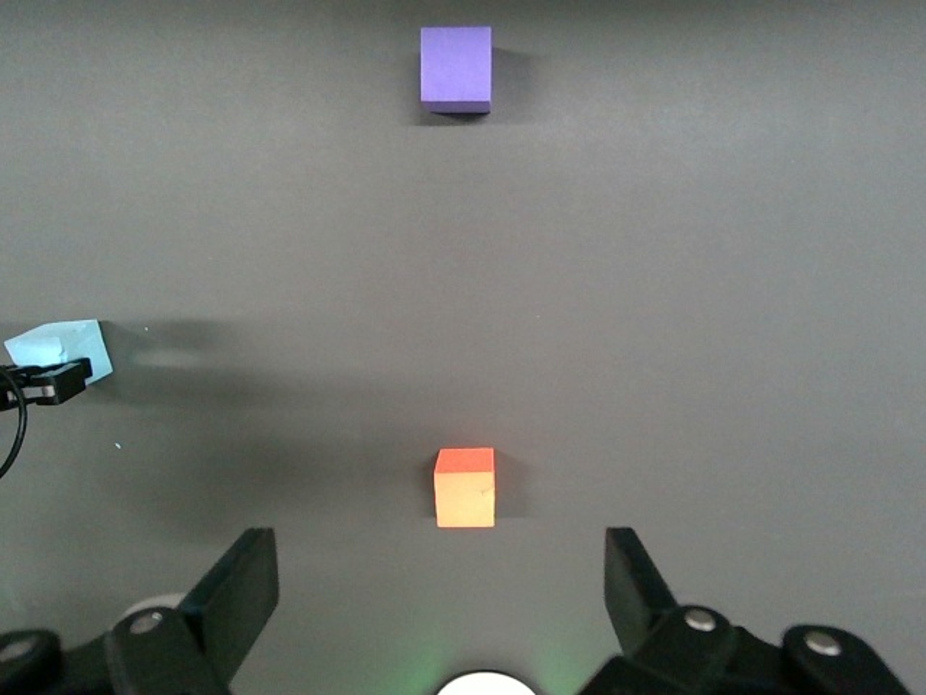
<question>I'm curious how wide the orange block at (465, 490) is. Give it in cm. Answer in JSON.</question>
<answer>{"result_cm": 6.2}</answer>
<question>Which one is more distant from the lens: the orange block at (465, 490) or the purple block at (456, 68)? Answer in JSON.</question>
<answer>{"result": "orange block"}</answer>
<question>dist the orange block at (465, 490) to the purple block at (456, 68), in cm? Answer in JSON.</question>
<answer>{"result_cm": 39.9}</answer>
